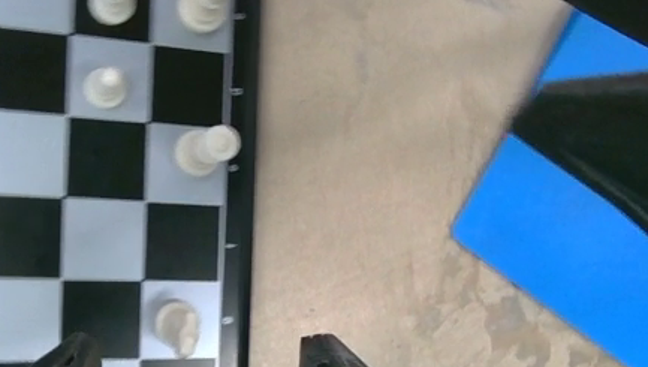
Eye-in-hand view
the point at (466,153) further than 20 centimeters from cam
Yep.

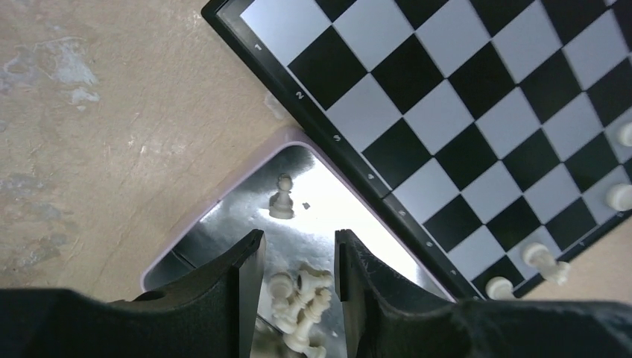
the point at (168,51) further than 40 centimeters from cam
Nope.

